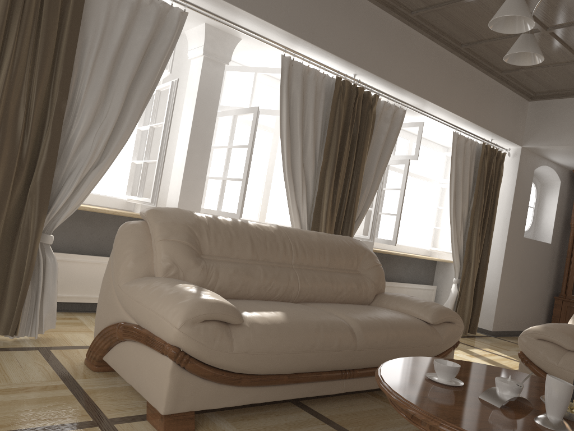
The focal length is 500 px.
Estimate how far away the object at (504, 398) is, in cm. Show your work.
Edge pixels: (530, 373), (498, 408)
Actual span ~ 17.6 cm
Apparent span = sqrt((530 - 498)**2 + (408 - 373)**2) = 47 px
Depth = focal length * actual span / apparent span = 500 * 17.6 / 47 = 187.2 cm
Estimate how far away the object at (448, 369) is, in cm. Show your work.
Edge pixels: (433, 366), (460, 366)
Actual span ~ 10.9 cm
Apparent span = 460 - 433 = 27 px
Depth = focal length * actual span / apparent span = 500 * 10.9 / 27 = 201.9 cm
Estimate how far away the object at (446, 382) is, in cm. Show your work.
Edge pixels: (425, 375), (463, 384)
Actual span ~ 15.9 cm
Apparent span = sqrt((463 - 425)**2 + (384 - 375)**2) = 39 px
Depth = focal length * actual span / apparent span = 500 * 15.9 / 39 = 203.8 cm
